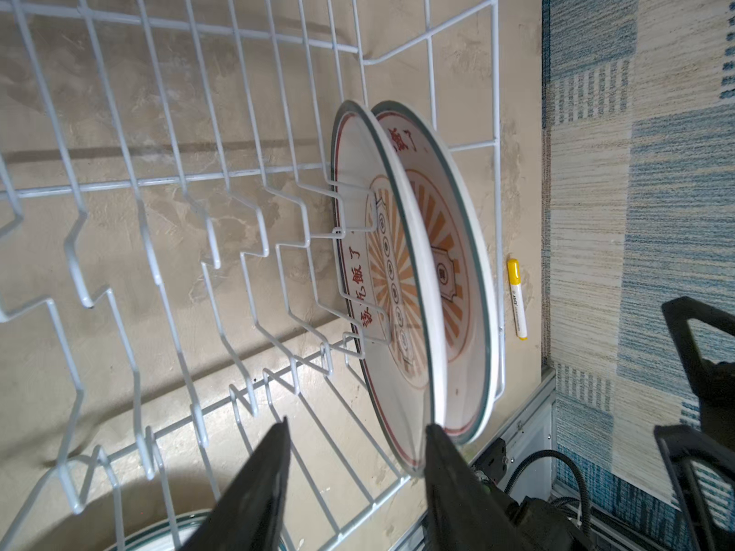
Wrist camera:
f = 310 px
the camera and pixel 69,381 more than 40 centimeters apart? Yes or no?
No.
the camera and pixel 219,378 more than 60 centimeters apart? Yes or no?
No.
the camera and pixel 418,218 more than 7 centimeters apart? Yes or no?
Yes.
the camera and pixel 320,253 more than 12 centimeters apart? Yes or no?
Yes.
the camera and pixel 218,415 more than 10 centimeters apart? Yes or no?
Yes.
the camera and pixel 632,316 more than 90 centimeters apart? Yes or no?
No.
